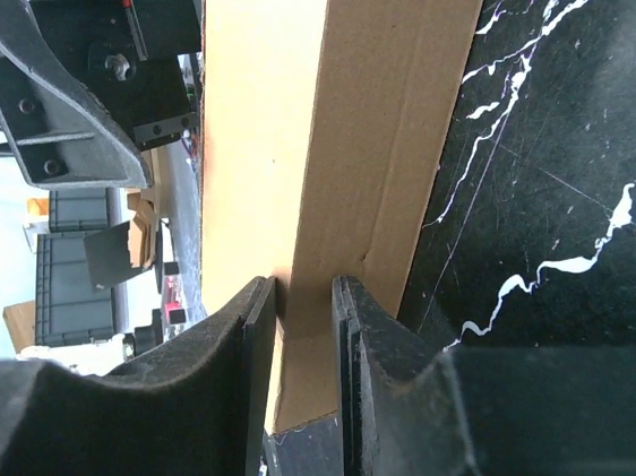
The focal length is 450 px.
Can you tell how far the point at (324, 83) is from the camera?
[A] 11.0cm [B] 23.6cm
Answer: [A] 11.0cm
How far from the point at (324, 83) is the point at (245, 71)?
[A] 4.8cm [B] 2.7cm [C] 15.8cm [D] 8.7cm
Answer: [A] 4.8cm
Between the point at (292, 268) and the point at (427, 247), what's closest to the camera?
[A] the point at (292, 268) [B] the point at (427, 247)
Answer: [A] the point at (292, 268)
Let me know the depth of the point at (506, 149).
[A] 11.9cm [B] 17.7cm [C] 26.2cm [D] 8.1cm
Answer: [A] 11.9cm
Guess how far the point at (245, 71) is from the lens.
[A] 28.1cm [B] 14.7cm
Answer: [B] 14.7cm
